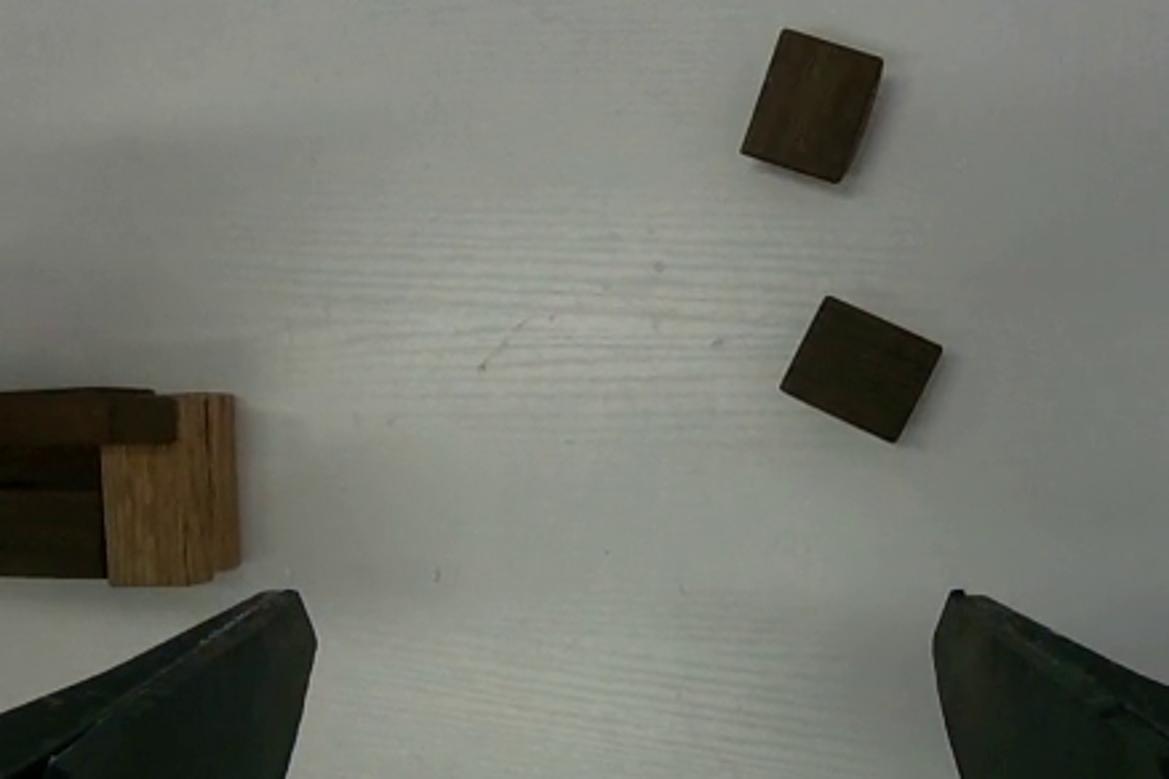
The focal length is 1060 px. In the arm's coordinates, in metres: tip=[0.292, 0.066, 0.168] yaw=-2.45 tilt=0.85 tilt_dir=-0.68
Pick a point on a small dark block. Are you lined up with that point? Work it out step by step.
Small dark block: at (858, 366)
Spot straight below the gripper: (749, 522)
Error right in the picture ≈ 0.031 m
Error up in the picture ≈ 0.044 m
Picture right, in the arm's axes = (cos(yaw), sin(yaw)) = (cos(-2.45), sin(-2.45)) = (-0.770, -0.638)
Picture up, in the arm's axes = (-sin(yaw), cos(yaw)) = (0.638, -0.770)
Move = error right * picture right + error up * picture up = 0.031 * (-0.770, -0.638) + 0.044 * (0.638, -0.770) = (0.004, -0.054) m
Target = tip + move = (0.292, 0.066) + (0.004, -0.054) = (0.296, 0.012) m
Distance to move = sqrt(0.004^2 + (-0.054)^2) = 0.054 m
Lined up (within 0.02 m)? 0.054 >= 0.02, so no
